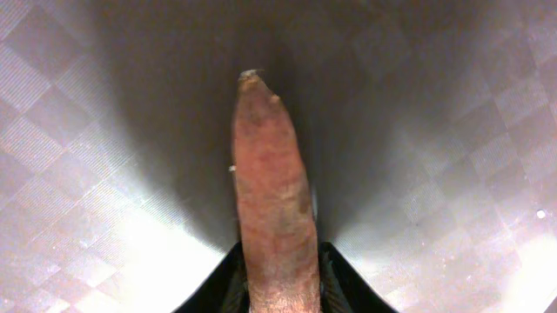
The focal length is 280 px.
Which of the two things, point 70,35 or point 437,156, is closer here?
point 70,35

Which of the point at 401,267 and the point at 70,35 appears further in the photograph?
the point at 401,267

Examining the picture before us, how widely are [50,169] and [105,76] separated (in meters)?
0.033

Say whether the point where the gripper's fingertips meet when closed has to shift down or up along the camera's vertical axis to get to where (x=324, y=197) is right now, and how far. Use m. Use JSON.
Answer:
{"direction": "up", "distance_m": 0.021}

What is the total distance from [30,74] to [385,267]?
123 mm

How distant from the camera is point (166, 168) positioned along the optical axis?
81 mm

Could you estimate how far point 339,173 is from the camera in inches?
3.39

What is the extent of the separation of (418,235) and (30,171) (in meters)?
0.123

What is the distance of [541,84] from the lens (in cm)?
7.8

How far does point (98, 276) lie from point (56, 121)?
56 mm

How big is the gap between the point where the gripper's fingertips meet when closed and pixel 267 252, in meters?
0.019

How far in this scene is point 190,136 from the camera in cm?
7.8

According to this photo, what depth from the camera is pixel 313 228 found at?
3.25 inches

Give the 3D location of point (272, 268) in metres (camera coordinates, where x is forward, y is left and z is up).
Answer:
(0.078, 0.002, -0.031)

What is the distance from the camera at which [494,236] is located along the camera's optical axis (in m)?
0.102

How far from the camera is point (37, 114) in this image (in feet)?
0.237

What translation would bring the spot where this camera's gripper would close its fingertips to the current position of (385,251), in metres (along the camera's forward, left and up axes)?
(0.006, -0.038, 0.000)

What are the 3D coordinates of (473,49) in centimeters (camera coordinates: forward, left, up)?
(7.3, -5.0, 2.8)

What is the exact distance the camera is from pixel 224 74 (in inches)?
2.81

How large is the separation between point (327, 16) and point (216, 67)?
1.17 inches

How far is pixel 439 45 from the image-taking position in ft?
0.236

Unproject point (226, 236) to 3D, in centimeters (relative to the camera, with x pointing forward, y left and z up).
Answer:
(9.3, 1.8, -2.6)

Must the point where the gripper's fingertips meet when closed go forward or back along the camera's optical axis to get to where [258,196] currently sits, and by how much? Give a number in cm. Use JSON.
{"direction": "back", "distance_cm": 2.0}

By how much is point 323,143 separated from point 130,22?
57 mm

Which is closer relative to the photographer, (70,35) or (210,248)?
(70,35)
